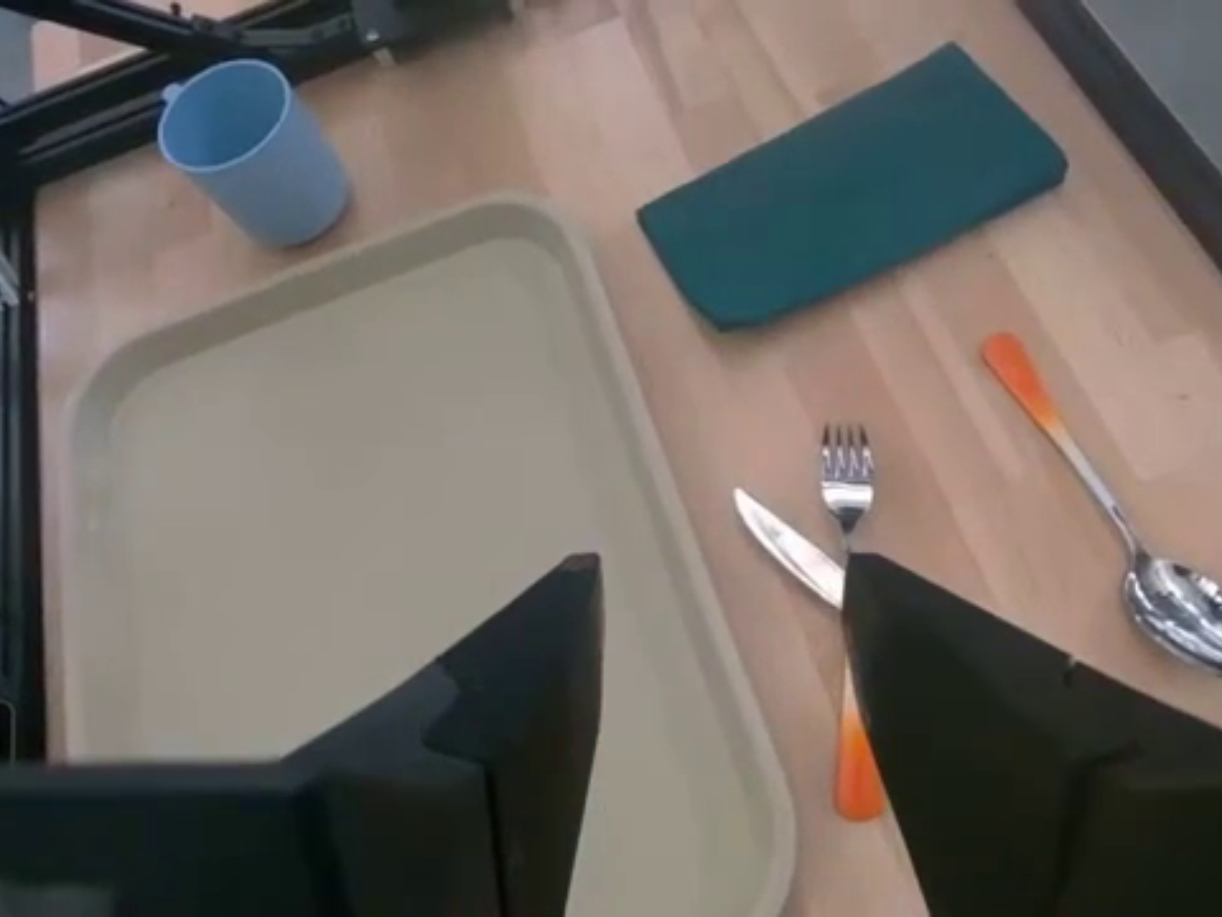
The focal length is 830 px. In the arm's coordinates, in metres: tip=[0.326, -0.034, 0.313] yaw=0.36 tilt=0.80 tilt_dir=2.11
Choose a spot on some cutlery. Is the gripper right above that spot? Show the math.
Cutlery: at (1182, 607)
Where the gripper would land: (786, 761)
Gap right in the picture ≈ 0.185 m
Gap up in the picture ≈ 0.062 m
Picture right, in the arm's axes = (cos(yaw), sin(yaw)) = (cos(0.36), sin(0.36)) = (0.936, 0.352)
Picture up, in the arm's axes = (-sin(yaw), cos(yaw)) = (-0.352, 0.936)
Move = gap right × picture right + gap up × picture up = 0.185 × (0.936, 0.352) + 0.062 × (-0.352, 0.936) = (0.151, 0.123) m
Target = tip + move = (0.326, -0.034) + (0.151, 0.123) = (0.477, 0.089) m
Length of the move = √(0.151² + 0.123²) = 0.195 m
Lined up (within 0.02 m)? 0.195 ≥ 0.02, so no
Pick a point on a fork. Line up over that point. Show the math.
Fork: at (846, 449)
Where the gripper would land: (786, 761)
Gap right in the picture ≈ 0.042 m
Gap up in the picture ≈ 0.155 m
Picture right, in the arm's axes = (cos(yaw), sin(yaw)) = (cos(0.36), sin(0.36)) = (0.936, 0.352)
Picture up, in the arm's axes = (-sin(yaw), cos(yaw)) = (-0.352, 0.936)
Move = gap right × picture right + gap up × picture up = 0.042 × (0.936, 0.352) + 0.155 × (-0.352, 0.936) = (-0.015, 0.160) m
Target = tip + move = (0.326, -0.034) + (-0.015, 0.160) = (0.311, 0.126) m
Length of the move = √((-0.015)² + 0.160²) = 0.161 m
Lined up before moving (within 0.02 m)? 0.161 ≥ 0.02, so no
